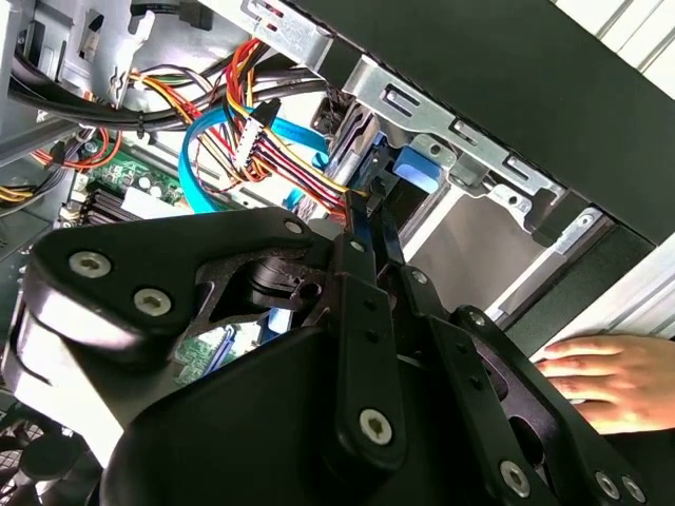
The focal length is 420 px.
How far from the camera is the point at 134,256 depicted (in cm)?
7.6

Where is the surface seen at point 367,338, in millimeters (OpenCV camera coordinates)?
(6, 18, 83)

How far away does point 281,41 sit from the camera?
0.401 ft

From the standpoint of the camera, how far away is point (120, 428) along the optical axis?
0.062 m

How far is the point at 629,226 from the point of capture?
144 mm

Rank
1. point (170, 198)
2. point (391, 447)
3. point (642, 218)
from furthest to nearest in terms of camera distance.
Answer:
point (170, 198)
point (642, 218)
point (391, 447)

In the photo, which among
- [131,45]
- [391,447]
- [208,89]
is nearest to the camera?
[391,447]

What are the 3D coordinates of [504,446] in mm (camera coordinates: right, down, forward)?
(30, 34, 73)

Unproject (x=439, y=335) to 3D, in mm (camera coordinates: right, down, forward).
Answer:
(24, 19, 95)

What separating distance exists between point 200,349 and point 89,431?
13.75 inches

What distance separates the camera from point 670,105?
0.124 m

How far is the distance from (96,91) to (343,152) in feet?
0.503

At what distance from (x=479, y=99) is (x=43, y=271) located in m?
0.119

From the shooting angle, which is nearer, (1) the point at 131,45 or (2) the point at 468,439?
(2) the point at 468,439

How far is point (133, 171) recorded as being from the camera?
12.21 inches

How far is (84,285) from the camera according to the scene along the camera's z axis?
0.214ft

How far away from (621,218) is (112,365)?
158 millimetres

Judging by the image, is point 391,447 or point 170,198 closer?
point 391,447

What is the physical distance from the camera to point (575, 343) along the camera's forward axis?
0.393m

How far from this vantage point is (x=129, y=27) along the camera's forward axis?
0.222m

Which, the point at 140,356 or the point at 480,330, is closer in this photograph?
the point at 140,356

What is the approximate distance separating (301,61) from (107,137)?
8.44 inches

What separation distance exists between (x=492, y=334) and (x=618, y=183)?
7.1 cm
